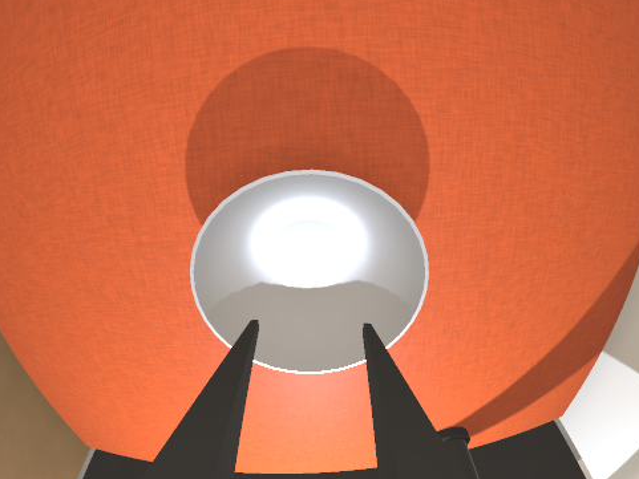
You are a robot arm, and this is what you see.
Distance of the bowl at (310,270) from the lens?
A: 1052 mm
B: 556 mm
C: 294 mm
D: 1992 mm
C
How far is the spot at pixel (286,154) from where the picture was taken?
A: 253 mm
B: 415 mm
A
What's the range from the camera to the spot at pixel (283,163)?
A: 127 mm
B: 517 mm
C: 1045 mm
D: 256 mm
D
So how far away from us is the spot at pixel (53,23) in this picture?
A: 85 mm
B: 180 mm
B
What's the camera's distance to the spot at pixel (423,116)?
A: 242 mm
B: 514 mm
A
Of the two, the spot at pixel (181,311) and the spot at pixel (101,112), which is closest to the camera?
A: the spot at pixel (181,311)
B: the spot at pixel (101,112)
B
